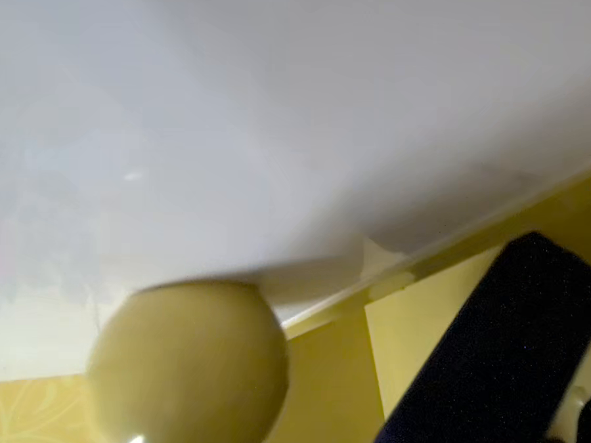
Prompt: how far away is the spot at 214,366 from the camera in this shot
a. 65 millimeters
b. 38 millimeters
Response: a

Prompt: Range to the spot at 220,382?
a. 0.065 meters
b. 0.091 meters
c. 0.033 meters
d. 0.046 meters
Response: a

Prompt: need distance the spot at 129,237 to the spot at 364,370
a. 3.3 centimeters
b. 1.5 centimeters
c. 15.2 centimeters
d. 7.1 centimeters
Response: c

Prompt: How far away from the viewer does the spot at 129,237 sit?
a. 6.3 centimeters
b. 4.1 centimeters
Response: a

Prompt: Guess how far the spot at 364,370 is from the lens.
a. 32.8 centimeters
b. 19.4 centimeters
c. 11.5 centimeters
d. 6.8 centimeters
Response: b

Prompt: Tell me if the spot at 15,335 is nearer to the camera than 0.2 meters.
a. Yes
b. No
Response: a

